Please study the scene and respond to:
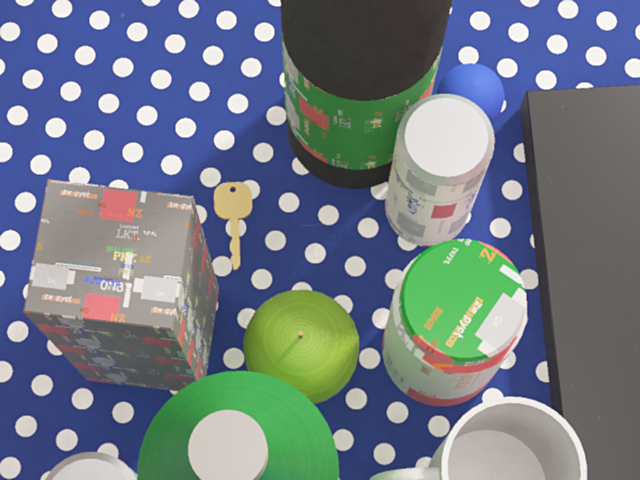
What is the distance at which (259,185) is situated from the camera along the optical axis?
34.66 inches

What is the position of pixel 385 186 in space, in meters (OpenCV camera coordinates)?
(0.042, -0.034, 0.881)

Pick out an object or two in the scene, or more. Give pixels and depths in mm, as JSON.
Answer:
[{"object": "jar", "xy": [453, 321], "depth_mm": 714}, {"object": "can", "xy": [437, 168], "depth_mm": 743}]

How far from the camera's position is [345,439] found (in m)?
0.838

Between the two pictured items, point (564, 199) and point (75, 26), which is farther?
point (75, 26)

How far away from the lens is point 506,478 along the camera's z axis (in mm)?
828

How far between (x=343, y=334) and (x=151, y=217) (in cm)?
17.3

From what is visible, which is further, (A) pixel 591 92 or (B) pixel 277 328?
(A) pixel 591 92

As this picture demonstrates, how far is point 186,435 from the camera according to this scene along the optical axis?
1.850ft

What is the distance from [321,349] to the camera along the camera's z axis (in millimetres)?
790

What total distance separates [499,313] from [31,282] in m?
0.238

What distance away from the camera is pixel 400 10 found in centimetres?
64.5

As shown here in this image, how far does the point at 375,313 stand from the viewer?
0.859m

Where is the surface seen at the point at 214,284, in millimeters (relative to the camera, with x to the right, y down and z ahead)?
(-63, 27, 830)

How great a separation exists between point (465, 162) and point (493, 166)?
0.145 metres

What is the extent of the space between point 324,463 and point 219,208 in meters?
0.311

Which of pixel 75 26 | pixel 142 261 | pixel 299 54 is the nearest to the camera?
pixel 142 261

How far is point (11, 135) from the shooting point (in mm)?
888
